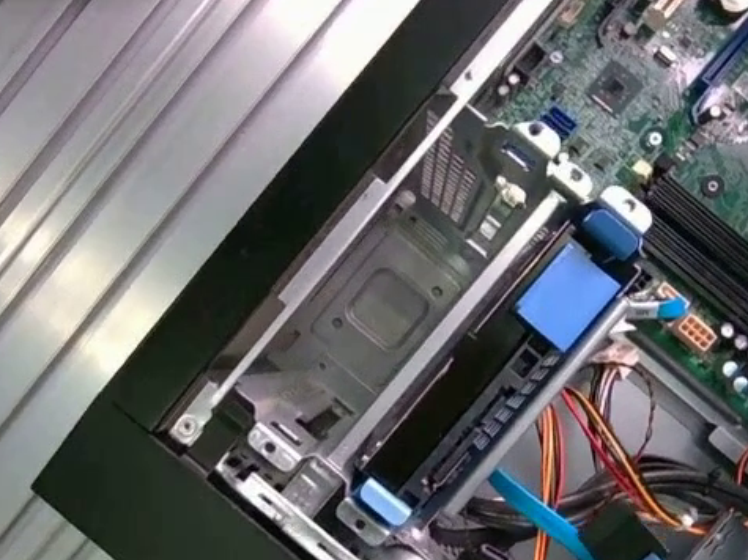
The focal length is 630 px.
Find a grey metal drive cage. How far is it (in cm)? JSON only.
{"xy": [374, 321], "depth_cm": 34.2}
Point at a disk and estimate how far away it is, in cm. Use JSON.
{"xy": [476, 400], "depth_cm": 19.1}
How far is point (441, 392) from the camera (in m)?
0.19
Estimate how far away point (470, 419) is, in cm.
19.1
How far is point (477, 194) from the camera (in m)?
0.25
